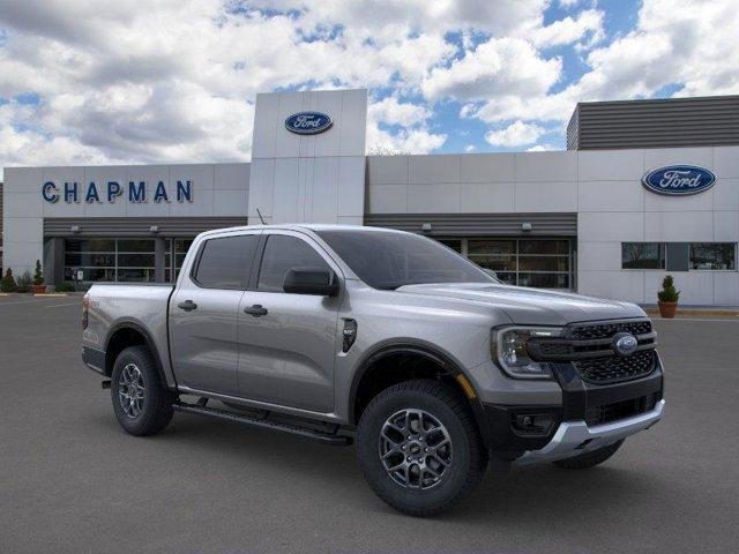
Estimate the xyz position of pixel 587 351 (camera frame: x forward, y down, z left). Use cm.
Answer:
(414, 43, -126)

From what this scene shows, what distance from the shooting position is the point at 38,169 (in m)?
34.8

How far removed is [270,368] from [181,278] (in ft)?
5.16

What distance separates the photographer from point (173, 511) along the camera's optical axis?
434cm

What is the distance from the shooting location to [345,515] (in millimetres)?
4348

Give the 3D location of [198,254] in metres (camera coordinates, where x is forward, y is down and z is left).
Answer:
(6.29, -0.20, 1.51)

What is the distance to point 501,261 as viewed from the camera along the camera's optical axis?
31375 millimetres

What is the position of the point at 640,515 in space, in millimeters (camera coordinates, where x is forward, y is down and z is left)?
(4371, 1460, -1658)

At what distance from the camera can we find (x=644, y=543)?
154 inches

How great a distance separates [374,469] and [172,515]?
124cm

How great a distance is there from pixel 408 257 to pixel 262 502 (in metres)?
2.08

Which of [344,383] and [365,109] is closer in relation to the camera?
[344,383]

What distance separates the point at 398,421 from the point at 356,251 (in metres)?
1.43

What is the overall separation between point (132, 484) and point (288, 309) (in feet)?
5.23

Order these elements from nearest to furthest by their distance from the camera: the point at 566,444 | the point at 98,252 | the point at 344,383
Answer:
the point at 566,444 → the point at 344,383 → the point at 98,252

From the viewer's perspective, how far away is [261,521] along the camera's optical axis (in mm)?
4207

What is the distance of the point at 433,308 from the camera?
14.3 feet

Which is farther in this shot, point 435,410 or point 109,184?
point 109,184

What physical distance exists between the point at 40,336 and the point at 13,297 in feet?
61.3

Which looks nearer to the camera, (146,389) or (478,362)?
(478,362)

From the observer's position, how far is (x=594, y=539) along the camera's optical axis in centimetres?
397

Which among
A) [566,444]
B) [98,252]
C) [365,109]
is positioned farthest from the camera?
[98,252]

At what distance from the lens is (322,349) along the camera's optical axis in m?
4.83
